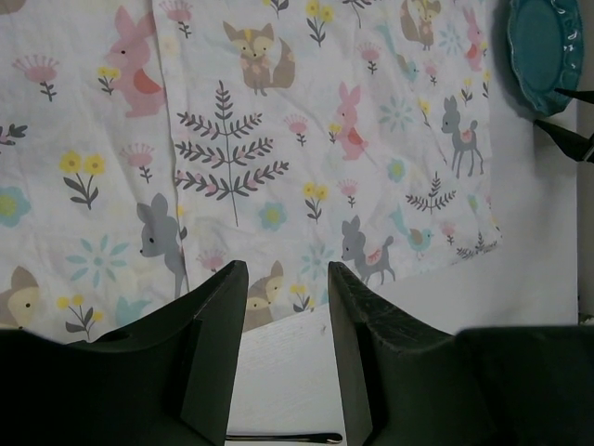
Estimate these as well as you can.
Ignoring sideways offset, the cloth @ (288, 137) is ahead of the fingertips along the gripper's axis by 19.4 centimeters.
